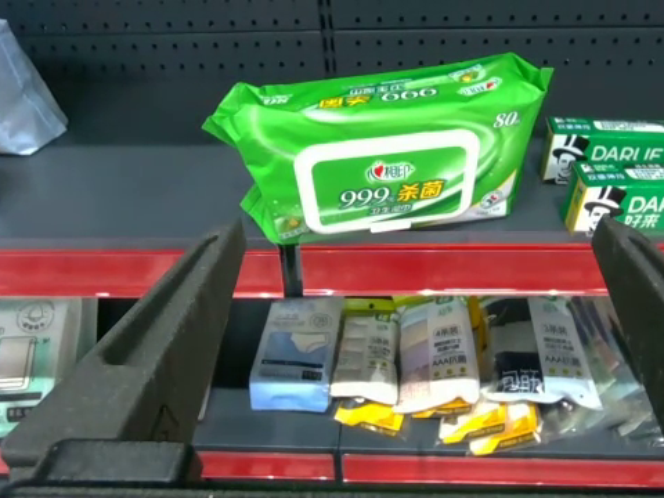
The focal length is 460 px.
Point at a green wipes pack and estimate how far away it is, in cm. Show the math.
Pixel: (381, 152)
Edge pixels: (247, 165), (529, 134)
Size in the image = sqrt((529 - 247)^2 + (165 - 134)^2) = 284 px
Actual size ≈ 18.7 cm
Distance from the camera = focal length * actual size / size in the image = 460 * 18.7 / 284 = 30.3 cm
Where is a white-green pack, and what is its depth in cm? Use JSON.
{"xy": [15, 340], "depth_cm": 67.8}
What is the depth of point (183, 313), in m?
0.092
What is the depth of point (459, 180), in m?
0.316
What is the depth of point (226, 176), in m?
0.418
